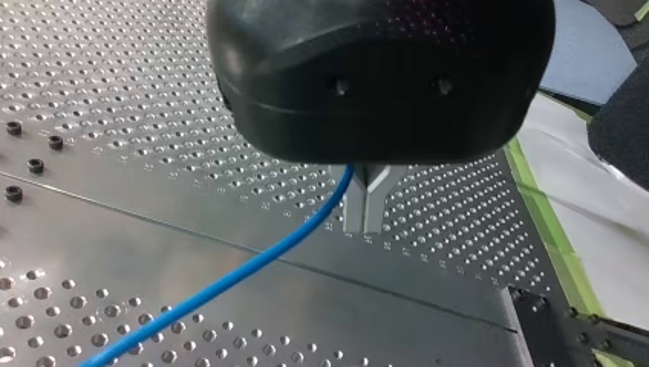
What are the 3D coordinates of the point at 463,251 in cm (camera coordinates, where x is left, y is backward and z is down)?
(-13.6, -47.6, 5.5)

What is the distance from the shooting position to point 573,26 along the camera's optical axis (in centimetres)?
126.5

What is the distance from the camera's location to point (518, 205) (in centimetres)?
59.6

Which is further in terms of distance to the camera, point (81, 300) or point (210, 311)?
point (210, 311)

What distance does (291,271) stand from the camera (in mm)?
363

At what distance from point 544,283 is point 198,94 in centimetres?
41.4

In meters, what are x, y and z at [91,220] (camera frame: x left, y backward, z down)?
(0.164, -0.322, 0.016)

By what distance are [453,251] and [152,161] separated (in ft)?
0.977

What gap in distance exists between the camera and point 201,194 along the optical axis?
0.382m

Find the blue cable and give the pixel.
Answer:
[231,279]

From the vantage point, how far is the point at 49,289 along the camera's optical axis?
27.7 centimetres

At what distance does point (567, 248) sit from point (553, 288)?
9.7 cm

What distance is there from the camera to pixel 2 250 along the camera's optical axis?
281mm

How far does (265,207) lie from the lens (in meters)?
0.404

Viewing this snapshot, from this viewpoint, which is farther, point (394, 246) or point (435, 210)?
point (435, 210)

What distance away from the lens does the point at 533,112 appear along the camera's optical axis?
35.90 inches

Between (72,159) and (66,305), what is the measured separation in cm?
12.7

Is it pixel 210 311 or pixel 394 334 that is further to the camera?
pixel 394 334
